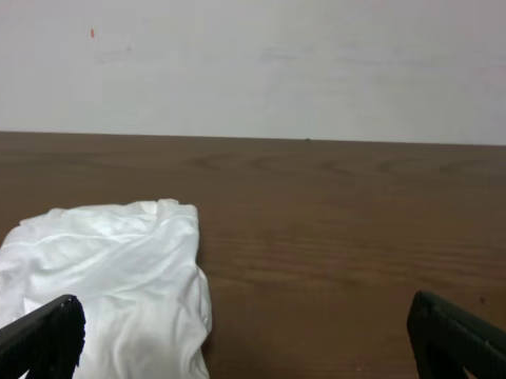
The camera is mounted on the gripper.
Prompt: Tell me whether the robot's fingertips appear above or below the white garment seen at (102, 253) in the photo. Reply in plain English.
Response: The robot's fingertips appear below the white garment seen at (102, 253) in the photo.

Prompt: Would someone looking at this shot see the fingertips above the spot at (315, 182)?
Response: No.

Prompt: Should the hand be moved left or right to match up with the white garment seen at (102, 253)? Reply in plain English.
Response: From the hand's current position, the white garment seen at (102, 253) is to the left.

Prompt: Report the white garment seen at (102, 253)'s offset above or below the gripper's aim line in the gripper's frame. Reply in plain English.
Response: For the arm to point straight at the white garment seen at (102, 253), its up/down shift in the gripper's frame is 0.098 m down.

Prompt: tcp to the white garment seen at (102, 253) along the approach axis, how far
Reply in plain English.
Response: The axial distance from the jaws to the white garment seen at (102, 253) is 0.158 m.

